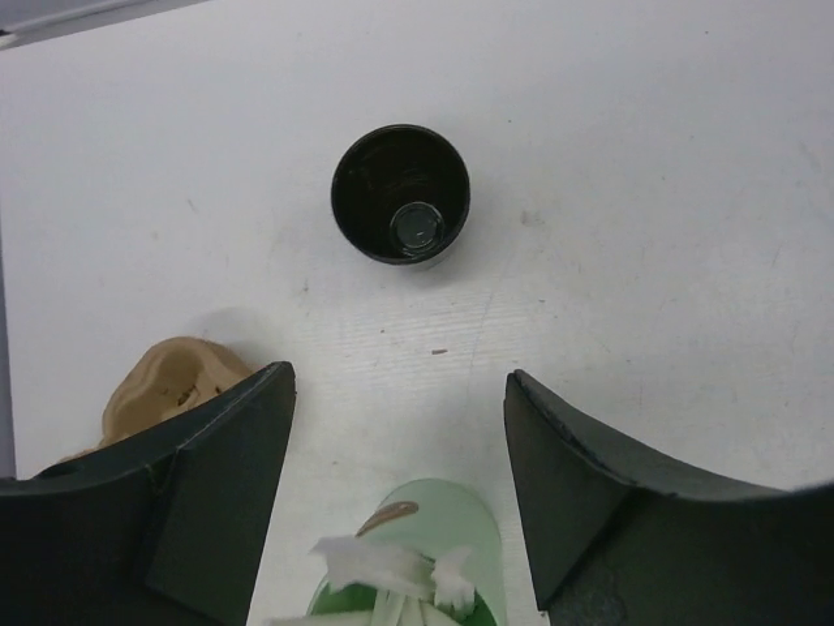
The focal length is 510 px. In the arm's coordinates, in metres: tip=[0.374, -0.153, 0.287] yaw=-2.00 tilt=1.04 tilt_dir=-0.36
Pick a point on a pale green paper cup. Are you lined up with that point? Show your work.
Pale green paper cup: pixel (430, 515)
Spot straight below the gripper: (450, 391)
Offset right in the image ≈ -0.006 m
Offset up in the image ≈ -0.076 m
Image right, in the arm's axes = (cos(yaw), sin(yaw)) = (cos(-2.00), sin(-2.00)) = (-0.416, -0.909)
Image up, in the arm's axes = (-sin(yaw), cos(yaw)) = (0.909, -0.416)
Move = offset right × image right + offset up × image up = -0.006 × (-0.416, -0.909) + (-0.076) × (0.909, -0.416) = (-0.067, 0.037) m
Target = tip + move = (0.374, -0.153) + (-0.067, 0.037) = (0.307, -0.116) m
Length of the move = √((-0.067)² + 0.037²) = 0.077 m
Lined up (within 0.02 m)? 0.077 ≥ 0.02, so no
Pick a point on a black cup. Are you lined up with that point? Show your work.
Black cup: pixel (400, 181)
Spot straight below the gripper: (450, 391)
Offset right in the image ≈ -0.034 m
Offset up in the image ≈ 0.156 m
Image right, in the arm's axes = (cos(yaw), sin(yaw)) = (cos(-2.00), sin(-2.00)) = (-0.416, -0.909)
Image up, in the arm's axes = (-sin(yaw), cos(yaw)) = (0.909, -0.416)
Move = offset right × image right + offset up × image up = -0.034 × (-0.416, -0.909) + 0.156 × (0.909, -0.416) = (0.156, -0.034) m
Target = tip + move = (0.374, -0.153) + (0.156, -0.034) = (0.530, -0.187) m
Length of the move = √(0.156² + (-0.034)²) = 0.160 m
Lined up (within 0.02 m)? 0.160 ≥ 0.02, so no
